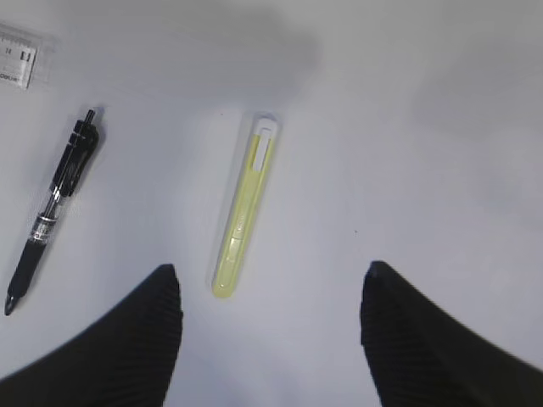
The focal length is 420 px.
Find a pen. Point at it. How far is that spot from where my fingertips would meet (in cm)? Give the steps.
Where the fingertips would meet: at (268, 274), depth ≈ 12.1 cm
Pen: at (55, 208), depth ≈ 26.9 cm
Ahead = object depth − fingertip depth = 26.9 − 12.1 = 14.8 cm
Right of the fingertips ≈ -13.8 cm
Down from the fingertips ≈ -1.2 cm
Distance = √(ahead² + right² + down²) = √(14.8² + (-13.8)² + (-1.2)²) = 20.3 cm
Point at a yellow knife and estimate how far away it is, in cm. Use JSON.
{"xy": [244, 216], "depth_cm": 28.3}
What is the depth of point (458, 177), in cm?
29.9
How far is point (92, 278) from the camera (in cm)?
28.6
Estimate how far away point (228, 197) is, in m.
0.287
